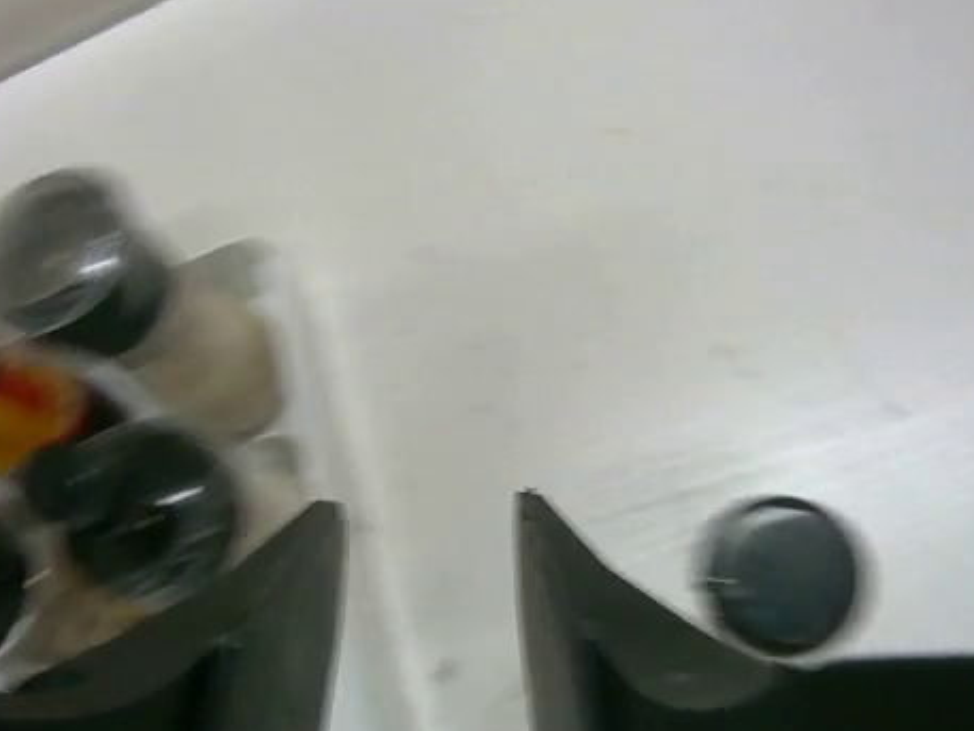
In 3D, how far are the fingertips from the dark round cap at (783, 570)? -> About 0.111 meters.
